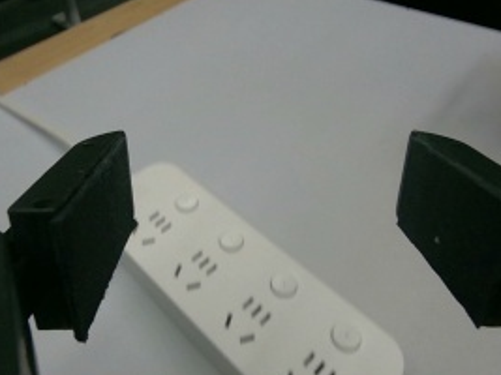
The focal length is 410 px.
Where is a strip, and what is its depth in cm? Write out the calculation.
Location: (244, 297)
Endpoints: (212, 348), (286, 254)
Span in pixels = sqrt((286 - 212)^2 + (348 - 254)^2) = 120 px
True span: about 6.8 cm
Distance from the camera = focal length * true span / span in pixels = 410 * 6.8 / 120 = 23.2 cm
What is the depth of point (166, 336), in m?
0.24
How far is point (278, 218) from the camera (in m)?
0.30
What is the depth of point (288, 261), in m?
0.24
